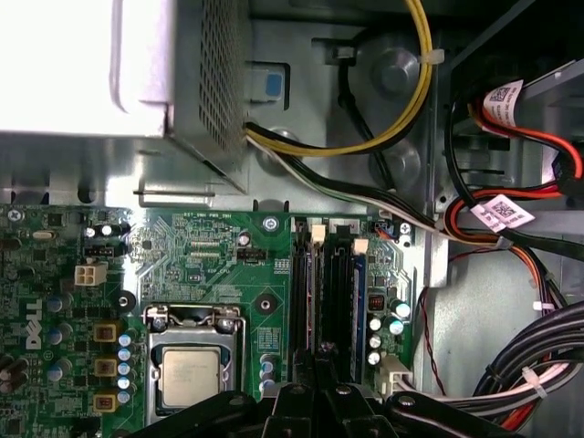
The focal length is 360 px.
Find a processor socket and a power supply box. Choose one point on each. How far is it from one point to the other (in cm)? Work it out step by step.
Processor socket: at (189, 373), depth ≈ 18.8 cm
Power supply box: at (118, 64), depth ≈ 5.0 cm
Gap in the image plane ≈ 10.5 cm
Depth gap = 18.8 − 5.0 = 13.8 cm
Distance = √(gap in the image plane² + depth gap²) = √(10.5² + 13.8²) = 17.3 cm
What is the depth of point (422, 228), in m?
0.19
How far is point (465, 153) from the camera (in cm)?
20.4
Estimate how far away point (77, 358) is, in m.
0.19
